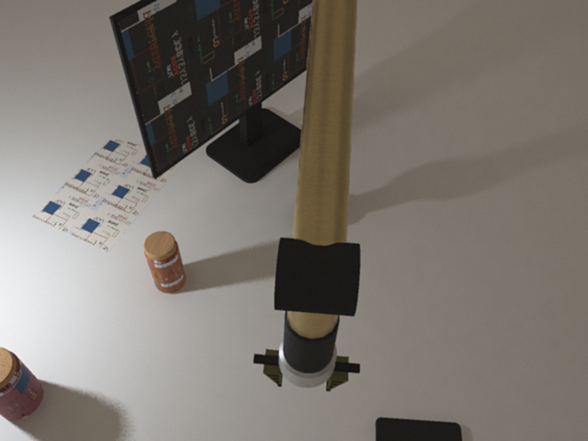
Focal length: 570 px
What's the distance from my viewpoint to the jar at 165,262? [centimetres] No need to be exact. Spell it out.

one hundred six centimetres

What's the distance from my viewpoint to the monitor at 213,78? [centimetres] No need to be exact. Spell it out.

one hundred thirteen centimetres

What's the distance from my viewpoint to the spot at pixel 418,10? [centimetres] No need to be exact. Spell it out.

one hundred seventy-eight centimetres

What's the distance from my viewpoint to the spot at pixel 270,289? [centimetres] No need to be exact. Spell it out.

one hundred seventeen centimetres

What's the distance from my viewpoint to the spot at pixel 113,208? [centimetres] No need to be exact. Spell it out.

one hundred twenty-nine centimetres

